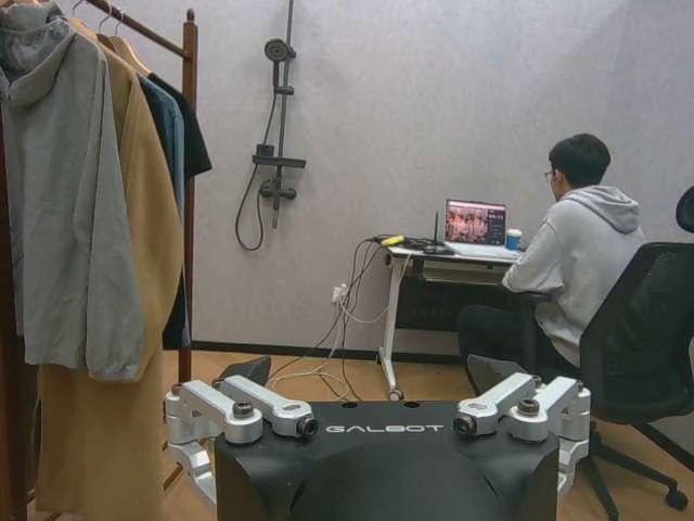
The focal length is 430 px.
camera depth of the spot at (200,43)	7.1 ft
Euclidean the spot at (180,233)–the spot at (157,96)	1.0 ft
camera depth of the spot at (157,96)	3.0 ft
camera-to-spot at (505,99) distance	7.6 ft
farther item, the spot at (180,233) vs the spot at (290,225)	the spot at (290,225)
